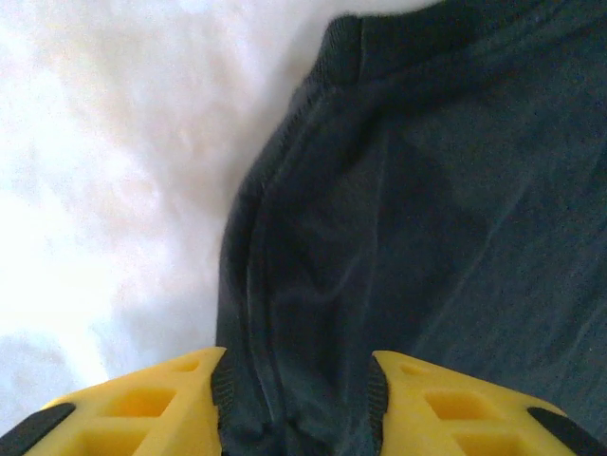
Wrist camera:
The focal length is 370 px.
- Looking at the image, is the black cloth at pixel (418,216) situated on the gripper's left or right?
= right
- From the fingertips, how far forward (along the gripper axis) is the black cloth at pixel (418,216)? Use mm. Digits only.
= 96
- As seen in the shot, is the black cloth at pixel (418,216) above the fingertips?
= yes
